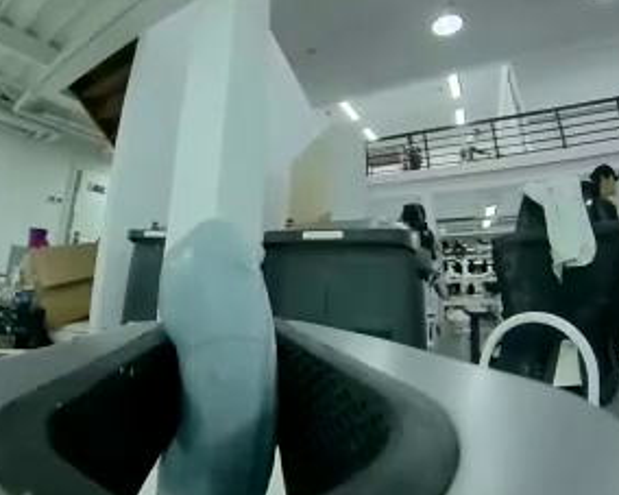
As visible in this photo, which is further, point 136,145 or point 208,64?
point 136,145

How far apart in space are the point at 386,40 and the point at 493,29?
1939mm

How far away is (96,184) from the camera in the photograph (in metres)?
3.623

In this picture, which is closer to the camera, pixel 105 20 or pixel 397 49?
pixel 105 20

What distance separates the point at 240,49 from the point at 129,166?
1006 millimetres

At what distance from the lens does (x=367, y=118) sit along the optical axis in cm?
669.6

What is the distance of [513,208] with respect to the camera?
18.358 ft

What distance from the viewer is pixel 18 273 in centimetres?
158.5

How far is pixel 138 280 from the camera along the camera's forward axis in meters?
1.443

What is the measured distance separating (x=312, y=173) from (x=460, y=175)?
4.422 m

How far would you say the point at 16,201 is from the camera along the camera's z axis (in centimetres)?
293.1

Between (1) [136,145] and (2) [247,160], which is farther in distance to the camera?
(1) [136,145]

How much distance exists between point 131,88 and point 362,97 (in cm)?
584.7

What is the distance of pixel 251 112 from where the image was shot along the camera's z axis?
1080mm

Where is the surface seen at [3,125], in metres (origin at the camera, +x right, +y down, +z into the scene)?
(-3.497, -1.245, 2.585)

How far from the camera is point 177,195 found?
39.81 inches

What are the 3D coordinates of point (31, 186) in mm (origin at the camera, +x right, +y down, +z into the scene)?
(-3344, -585, 3081)
